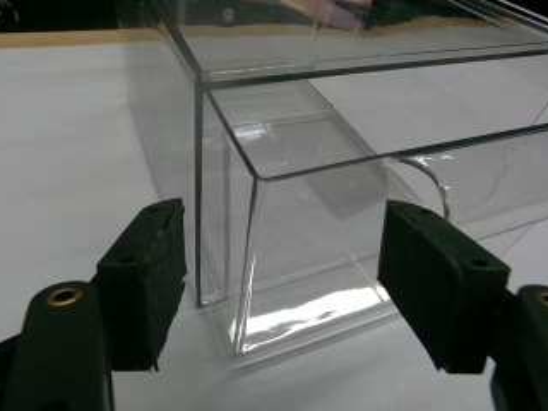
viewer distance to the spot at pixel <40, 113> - 25 cm
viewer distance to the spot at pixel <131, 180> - 22 cm
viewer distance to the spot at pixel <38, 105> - 26 cm
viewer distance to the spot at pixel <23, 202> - 20 cm
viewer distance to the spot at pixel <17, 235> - 18 cm
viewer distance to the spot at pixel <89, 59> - 32 cm
